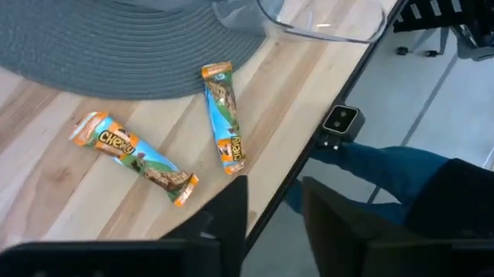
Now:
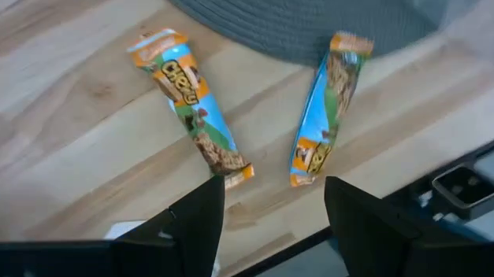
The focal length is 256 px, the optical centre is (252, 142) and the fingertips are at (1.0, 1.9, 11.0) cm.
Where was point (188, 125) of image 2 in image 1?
[136, 168]
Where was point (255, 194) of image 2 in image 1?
[211, 193]
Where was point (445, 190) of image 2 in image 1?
[332, 128]
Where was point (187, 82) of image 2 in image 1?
[121, 140]
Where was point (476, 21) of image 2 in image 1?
[285, 21]
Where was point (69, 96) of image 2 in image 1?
[38, 190]
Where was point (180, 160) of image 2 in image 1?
[142, 196]
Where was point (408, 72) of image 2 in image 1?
[265, 66]
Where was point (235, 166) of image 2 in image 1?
[182, 180]
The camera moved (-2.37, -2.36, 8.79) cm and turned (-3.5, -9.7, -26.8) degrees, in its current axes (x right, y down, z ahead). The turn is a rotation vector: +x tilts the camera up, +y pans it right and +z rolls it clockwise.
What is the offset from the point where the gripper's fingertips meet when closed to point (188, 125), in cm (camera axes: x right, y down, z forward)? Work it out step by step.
Match in image 1: (136, 168)
Lens distortion: small
With the camera's turn undone = (136, 168) rotated by (3.5, 9.7, 26.8) degrees = (188, 109)
Parallax in y = 109 - 125 = -16 px
Pixels from centre = 109 - 142 = -33 px
Depth = (focal length × move down - pixels from centre × move ahead) / parallax = (256 × (-2.36) - (-33) × 8.79) / (-16) = (-604.16 - (-290.07)) / (-16) = -314.09 / (-16) = 19.6 cm
Right of the camera = (x - centre x) × depth / focal length = (188 - 252) × 19.6 / 256 = -4.9 cm
Down from the camera = (y - centre y) × depth / focal length = (125 - 142) × 19.6 / 256 = -1.3 cm
From the fingertips = (right, down, depth) - fingertips = (-4.9, -1.3, 19.6) - (1.0, 1.9, 11.0) = (-5.9, -3.2, 8.6) cm
Between the fingers? no
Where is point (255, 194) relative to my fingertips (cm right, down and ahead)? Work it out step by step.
Match in image 1: (211, 193)
Lens distortion: small
With the camera's turn undone = (211, 193) rotated by (3.5, 9.7, 26.8) degrees = (239, 163)
Parallax in y = 163 - 194 = -31 px
Pixels from centre = 163 - 142 = 21 px
Depth = (focal length × move down - pixels from centre × move ahead) / parallax = (256 × (-2.36) - 21 × 8.79) / (-31) = (-604.16 - 184.59) / (-31) = -788.75 / (-31) = 25.4 cm
Right of the camera = (x - centre x) × depth / focal length = (255 - 252) × 25.4 / 256 = 0.3 cm
Down from the camera = (y - centre y) × depth / focal length = (194 - 142) × 25.4 / 256 = 5.2 cm
From the fingertips = (right, down, depth) - fingertips = (0.3, 5.2, 25.4) - (1.0, 1.9, 11.0) = (-0.7, 3.3, 14.4) cm
Between the fingers? no
